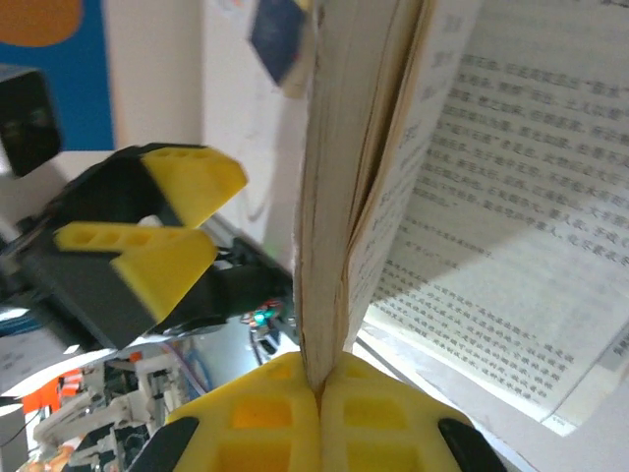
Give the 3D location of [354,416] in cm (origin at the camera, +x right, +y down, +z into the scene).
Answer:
(0.8, 3.3, 7.0)

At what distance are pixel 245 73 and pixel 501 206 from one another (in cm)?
39.1

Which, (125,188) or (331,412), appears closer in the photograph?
(331,412)

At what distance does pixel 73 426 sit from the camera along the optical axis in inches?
43.94

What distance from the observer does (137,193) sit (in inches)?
9.60

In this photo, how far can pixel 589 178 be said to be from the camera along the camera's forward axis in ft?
0.620

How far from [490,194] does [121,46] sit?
60.0 cm

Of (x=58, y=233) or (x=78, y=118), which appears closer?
(x=58, y=233)

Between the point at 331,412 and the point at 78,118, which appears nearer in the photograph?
the point at 331,412

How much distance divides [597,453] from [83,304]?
0.271 meters

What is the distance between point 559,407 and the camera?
219 mm

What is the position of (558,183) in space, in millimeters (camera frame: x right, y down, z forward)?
(127, -27, 198)

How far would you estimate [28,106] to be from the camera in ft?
0.589

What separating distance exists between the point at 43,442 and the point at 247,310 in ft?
3.332

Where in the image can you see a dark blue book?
[472, 177]

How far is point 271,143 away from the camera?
462mm

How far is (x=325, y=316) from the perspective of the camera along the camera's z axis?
0.255 ft

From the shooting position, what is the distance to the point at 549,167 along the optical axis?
200 millimetres
